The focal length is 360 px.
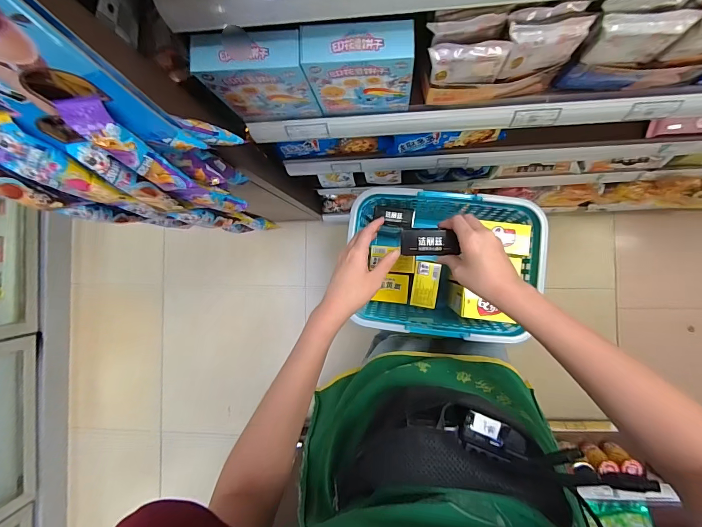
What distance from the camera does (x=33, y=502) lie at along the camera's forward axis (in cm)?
133.9

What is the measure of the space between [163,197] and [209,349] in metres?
1.218

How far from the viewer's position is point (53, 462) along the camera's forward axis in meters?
1.404

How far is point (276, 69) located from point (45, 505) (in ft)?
5.858

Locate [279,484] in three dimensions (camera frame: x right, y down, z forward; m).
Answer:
(-0.075, 0.234, 0.395)

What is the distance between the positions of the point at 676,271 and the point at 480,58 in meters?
1.433

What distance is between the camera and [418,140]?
2.195ft

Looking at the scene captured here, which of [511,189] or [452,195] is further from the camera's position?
[511,189]

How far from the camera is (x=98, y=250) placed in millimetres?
1457

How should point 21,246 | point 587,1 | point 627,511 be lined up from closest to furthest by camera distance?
point 587,1, point 627,511, point 21,246

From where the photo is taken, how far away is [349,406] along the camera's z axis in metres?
0.558

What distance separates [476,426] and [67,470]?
5.621 feet

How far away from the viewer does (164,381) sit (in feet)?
4.767

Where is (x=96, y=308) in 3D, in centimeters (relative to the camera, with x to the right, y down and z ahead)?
(-101.7, 17.7, 148.6)

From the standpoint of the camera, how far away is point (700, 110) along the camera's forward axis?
0.466 metres

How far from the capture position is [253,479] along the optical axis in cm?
38.1

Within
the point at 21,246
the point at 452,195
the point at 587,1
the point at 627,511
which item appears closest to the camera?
the point at 587,1

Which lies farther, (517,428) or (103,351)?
(103,351)

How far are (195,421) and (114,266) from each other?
0.700 m

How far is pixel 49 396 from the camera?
1378 millimetres

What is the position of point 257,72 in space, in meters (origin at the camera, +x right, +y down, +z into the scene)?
(-0.103, -0.212, 0.394)

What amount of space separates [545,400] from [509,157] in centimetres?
87.6
